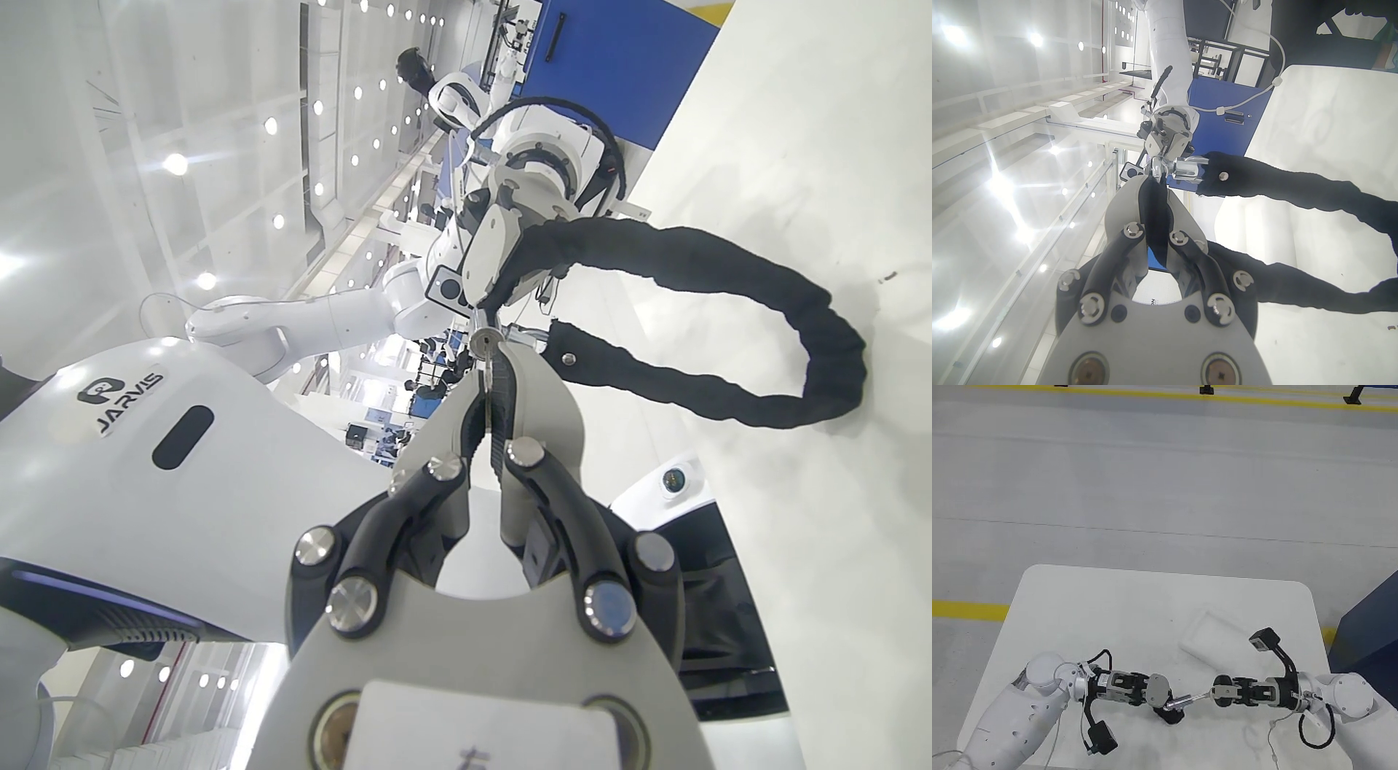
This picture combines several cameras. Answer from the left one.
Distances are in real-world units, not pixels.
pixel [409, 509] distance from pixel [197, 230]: 4425 millimetres
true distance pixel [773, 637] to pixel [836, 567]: 70 millimetres
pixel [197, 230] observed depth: 3176 millimetres
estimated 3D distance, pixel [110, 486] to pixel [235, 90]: 4624 millimetres
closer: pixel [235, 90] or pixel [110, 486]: Pixel [110, 486]
